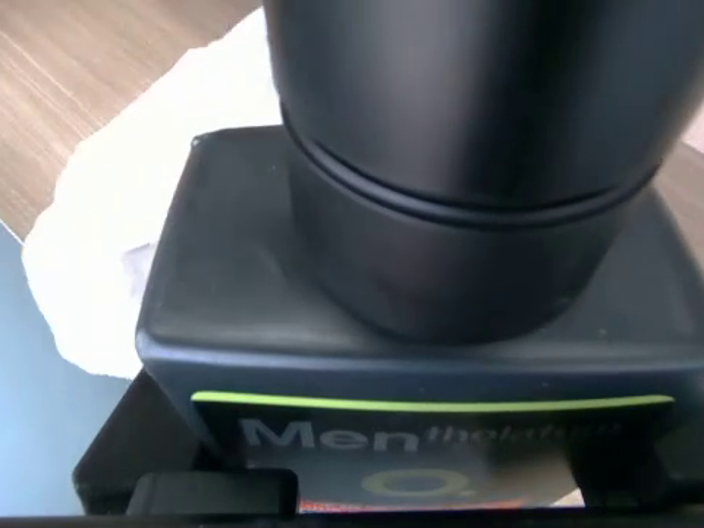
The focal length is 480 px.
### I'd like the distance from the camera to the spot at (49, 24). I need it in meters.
Approximately 0.53 m.

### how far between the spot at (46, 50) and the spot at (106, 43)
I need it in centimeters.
Approximately 7 cm.

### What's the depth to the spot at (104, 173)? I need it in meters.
Approximately 0.38 m.

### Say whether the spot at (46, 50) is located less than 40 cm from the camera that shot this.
No.

